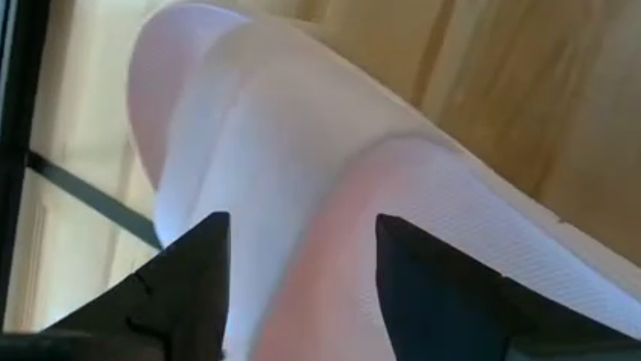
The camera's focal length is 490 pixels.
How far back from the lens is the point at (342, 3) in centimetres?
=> The point at (342, 3) sits about 17.9cm away.
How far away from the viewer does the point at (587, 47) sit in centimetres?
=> Close to 14.4cm.
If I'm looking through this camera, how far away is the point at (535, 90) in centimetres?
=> 15.1cm, roughly.
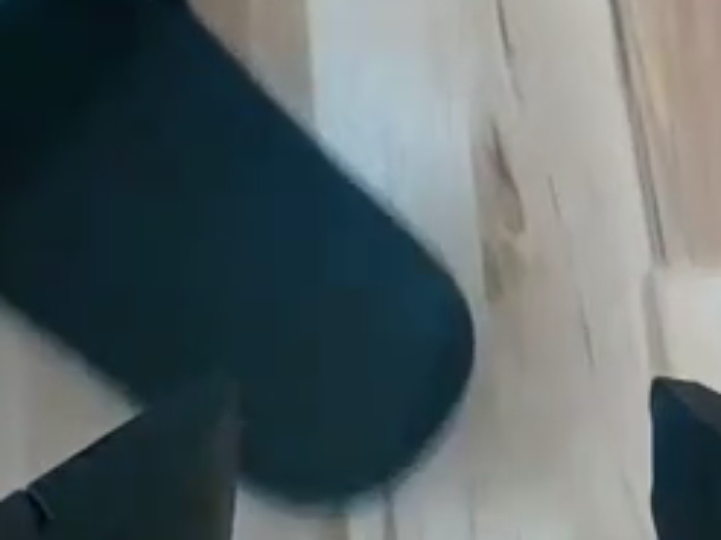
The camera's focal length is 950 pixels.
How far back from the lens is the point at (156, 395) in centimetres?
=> The point at (156, 395) sits about 25.4cm away.
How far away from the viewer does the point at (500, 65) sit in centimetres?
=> Close to 27.7cm.
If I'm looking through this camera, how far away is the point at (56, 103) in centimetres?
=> 25.6cm, roughly.
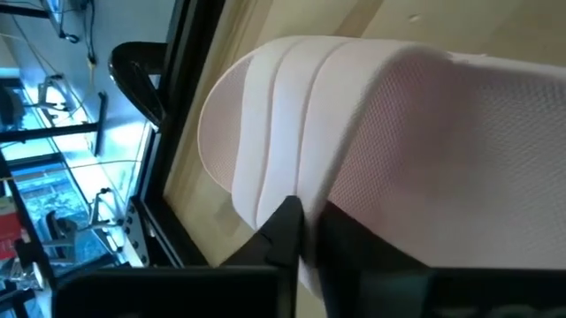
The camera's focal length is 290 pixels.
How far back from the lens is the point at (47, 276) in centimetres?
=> The point at (47, 276) sits about 149.5cm away.
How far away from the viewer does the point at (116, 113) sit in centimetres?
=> Close to 216.6cm.
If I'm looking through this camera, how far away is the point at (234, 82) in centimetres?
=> 16.7cm, roughly.
